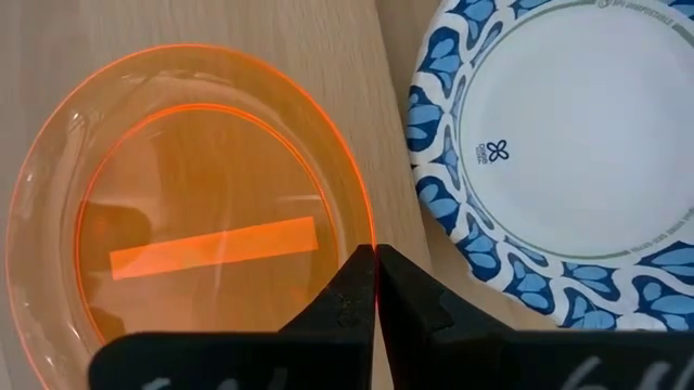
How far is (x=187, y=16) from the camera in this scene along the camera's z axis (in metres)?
0.15

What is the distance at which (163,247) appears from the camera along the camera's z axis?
0.499 ft

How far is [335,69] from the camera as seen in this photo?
0.480 feet

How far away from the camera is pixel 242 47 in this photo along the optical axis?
146 mm

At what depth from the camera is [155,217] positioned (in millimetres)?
152

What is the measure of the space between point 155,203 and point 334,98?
89mm

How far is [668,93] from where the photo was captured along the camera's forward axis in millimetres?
174

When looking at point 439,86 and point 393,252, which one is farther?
point 439,86

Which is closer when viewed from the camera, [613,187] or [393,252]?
[393,252]

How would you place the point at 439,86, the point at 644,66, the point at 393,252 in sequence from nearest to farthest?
the point at 393,252, the point at 439,86, the point at 644,66

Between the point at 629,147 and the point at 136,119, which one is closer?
the point at 136,119

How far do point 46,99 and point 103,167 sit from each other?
0.04 meters

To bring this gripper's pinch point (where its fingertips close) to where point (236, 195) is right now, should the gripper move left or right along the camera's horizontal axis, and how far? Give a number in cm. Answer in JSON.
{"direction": "left", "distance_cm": 5.6}

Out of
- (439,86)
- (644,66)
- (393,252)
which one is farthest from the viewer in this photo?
(644,66)

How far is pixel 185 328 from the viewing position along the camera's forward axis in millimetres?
152

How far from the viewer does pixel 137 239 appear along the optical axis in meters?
0.15

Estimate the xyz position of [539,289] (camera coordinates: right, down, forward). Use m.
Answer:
(0.082, 0.039, 0.147)

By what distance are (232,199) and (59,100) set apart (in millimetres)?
89

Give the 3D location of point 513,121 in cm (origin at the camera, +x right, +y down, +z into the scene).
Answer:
(8.8, -4.0, 18.3)

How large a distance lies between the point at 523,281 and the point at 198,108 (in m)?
0.15

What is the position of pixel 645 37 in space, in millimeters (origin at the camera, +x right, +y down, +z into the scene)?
(149, -79, 173)

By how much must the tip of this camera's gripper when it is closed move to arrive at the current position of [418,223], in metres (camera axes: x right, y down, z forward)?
(0.020, -0.008, 0.038)

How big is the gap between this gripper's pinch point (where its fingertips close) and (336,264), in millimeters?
42

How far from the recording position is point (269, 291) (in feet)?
0.49

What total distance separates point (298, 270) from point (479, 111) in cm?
12.2

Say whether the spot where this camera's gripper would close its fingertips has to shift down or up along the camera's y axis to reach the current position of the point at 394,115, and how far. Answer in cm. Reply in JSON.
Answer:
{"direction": "up", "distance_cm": 5.3}

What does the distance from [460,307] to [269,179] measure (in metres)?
0.10
